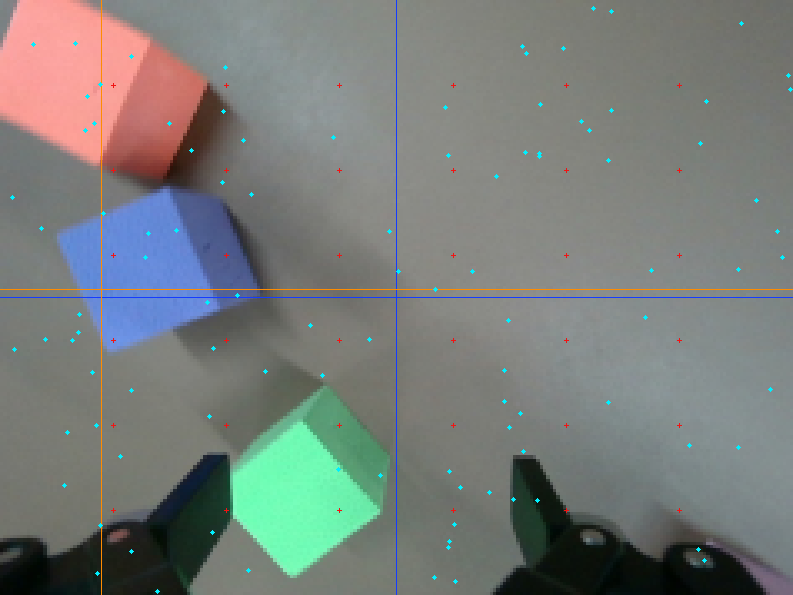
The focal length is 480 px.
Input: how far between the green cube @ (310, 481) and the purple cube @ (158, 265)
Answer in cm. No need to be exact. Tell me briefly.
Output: The distance is about 13 centimetres.
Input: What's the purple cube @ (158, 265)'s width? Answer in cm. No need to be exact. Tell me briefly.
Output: Roughly 8 centimetres.
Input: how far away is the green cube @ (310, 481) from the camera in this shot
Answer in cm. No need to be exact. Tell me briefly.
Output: Estimated at 23 centimetres.
